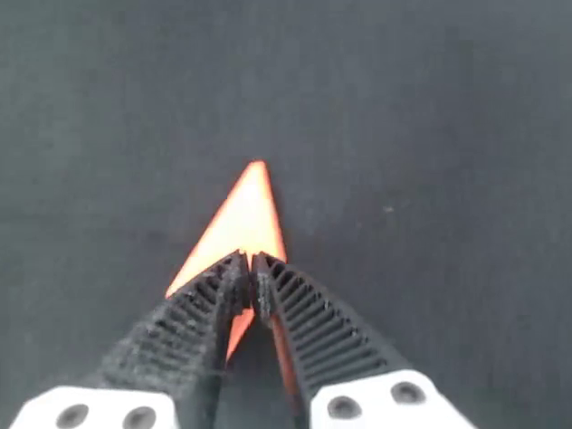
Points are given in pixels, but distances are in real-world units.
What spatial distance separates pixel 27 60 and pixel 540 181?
0.650 ft

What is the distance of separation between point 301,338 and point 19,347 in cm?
9.7

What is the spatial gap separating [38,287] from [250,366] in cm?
7.4

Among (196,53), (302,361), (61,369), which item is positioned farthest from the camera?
(196,53)

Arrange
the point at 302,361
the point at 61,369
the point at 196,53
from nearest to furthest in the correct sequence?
the point at 302,361 < the point at 61,369 < the point at 196,53

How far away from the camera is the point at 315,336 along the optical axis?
0.304ft

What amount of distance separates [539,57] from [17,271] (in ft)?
0.712

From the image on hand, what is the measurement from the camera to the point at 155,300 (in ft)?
0.455

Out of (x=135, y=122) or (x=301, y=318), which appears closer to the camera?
(x=301, y=318)

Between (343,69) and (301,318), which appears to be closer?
(301,318)

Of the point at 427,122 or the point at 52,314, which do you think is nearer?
the point at 52,314

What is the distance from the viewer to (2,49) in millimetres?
144

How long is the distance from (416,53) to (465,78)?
0.073ft

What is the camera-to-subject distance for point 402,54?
161 millimetres

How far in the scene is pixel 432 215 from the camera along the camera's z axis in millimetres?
157

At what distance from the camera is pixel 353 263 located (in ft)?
0.493

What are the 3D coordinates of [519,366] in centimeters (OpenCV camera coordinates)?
(8.8, 5.7, 15.2)

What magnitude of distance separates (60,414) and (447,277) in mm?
130

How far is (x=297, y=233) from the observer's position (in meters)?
0.150

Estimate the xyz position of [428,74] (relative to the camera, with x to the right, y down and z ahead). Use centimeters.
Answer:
(5.7, -5.6, 16.2)

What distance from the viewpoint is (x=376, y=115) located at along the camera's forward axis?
6.20 inches

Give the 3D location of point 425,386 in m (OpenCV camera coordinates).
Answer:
(0.027, 0.033, 0.078)

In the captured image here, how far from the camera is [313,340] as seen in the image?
0.303ft
